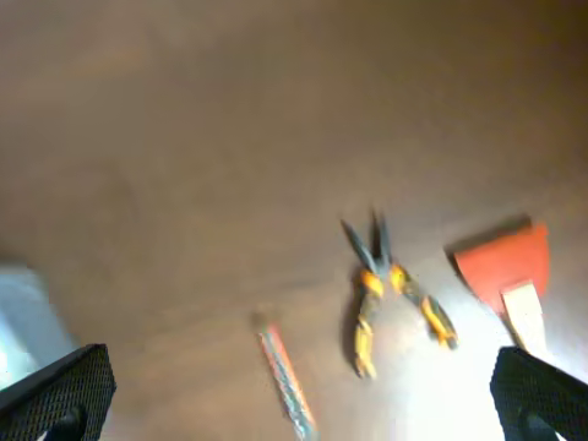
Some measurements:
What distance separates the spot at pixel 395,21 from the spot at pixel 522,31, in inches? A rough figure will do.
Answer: Measured point to point, the spot at pixel 395,21 and the spot at pixel 522,31 are 5 in apart.
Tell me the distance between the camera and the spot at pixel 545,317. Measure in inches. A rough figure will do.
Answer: From the look of it, the spot at pixel 545,317 is 16 in from the camera.
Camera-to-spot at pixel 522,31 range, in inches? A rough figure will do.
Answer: The spot at pixel 522,31 lies at roughly 16 in from the camera.
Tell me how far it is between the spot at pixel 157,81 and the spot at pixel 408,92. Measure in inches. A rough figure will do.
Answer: The distance from the spot at pixel 157,81 to the spot at pixel 408,92 is 10 in.
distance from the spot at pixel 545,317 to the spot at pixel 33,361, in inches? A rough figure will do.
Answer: A string stretched from the spot at pixel 545,317 to the spot at pixel 33,361 would measure 21 in.
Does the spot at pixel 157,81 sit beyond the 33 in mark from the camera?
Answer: no
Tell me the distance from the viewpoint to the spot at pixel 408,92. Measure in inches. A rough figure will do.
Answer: In this image, the depth of the spot at pixel 408,92 is roughly 16 in.
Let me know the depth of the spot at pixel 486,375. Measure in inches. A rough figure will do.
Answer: In this image, the depth of the spot at pixel 486,375 is roughly 16 in.
